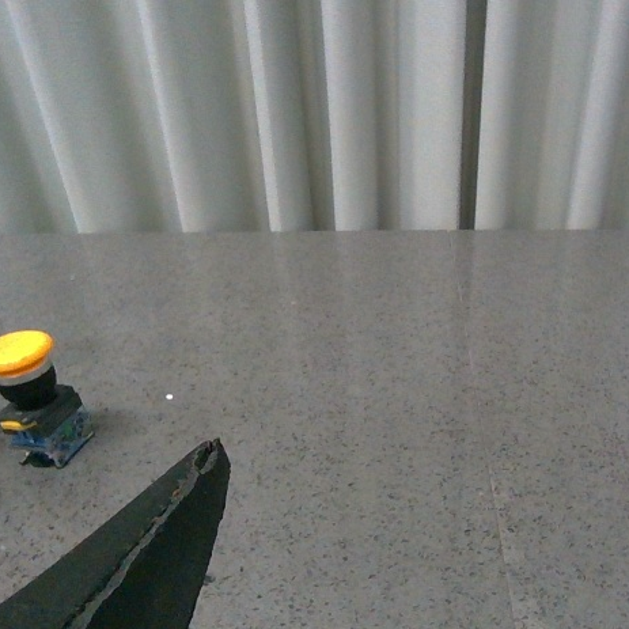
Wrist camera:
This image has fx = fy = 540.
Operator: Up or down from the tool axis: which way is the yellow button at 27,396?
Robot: down
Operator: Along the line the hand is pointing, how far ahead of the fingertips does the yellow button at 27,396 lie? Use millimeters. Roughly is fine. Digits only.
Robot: 160
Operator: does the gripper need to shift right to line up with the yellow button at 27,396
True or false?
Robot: false
